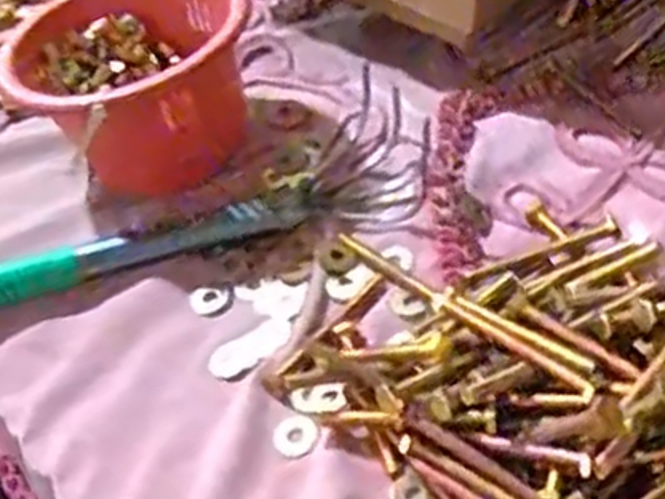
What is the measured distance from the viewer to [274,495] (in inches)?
22.32

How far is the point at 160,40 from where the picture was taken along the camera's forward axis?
2.532 ft

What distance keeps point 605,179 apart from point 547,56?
15.4cm

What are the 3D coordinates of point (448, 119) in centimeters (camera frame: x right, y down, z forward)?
(8.8, -9.9, 73.2)

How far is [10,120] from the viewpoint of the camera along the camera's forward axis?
2.675 ft

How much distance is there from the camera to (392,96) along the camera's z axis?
74.6 centimetres

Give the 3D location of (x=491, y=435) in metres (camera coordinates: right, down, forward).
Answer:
(0.087, 0.100, 0.530)

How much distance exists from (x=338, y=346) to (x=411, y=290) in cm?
7.1

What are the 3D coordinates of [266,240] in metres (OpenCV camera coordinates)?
(-0.044, -0.007, 0.701)

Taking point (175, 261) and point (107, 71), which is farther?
point (107, 71)

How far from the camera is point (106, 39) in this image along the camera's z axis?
30.40 inches

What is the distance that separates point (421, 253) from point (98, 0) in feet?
1.082

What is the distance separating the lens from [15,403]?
0.652 m

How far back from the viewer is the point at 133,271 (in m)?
0.699

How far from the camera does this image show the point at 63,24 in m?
0.765

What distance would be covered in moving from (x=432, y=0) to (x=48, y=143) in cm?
45.7

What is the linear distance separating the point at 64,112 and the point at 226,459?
262 mm

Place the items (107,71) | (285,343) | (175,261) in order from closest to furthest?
(285,343)
(175,261)
(107,71)

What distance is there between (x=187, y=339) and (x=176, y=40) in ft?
0.823

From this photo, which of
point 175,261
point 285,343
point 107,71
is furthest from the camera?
point 107,71

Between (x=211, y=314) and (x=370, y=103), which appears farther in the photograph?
(x=370, y=103)

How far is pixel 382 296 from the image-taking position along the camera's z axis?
0.643m
